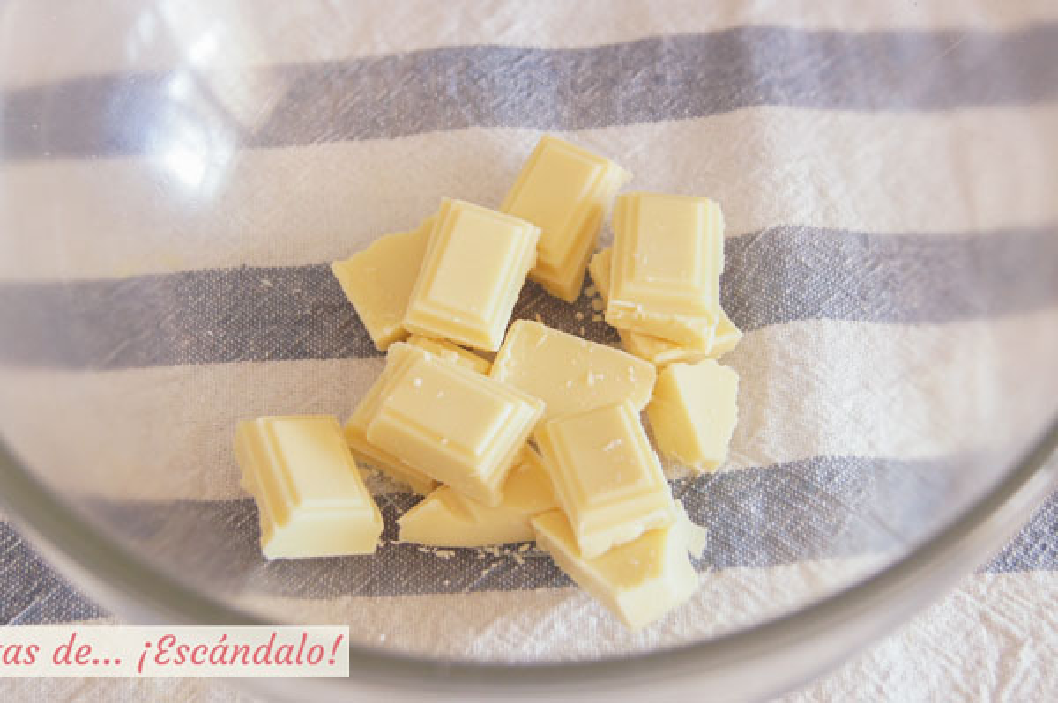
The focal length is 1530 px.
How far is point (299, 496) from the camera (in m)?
0.324
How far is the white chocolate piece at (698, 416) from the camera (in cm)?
33.6
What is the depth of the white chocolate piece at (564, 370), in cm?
33.7
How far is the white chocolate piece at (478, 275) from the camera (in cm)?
29.0
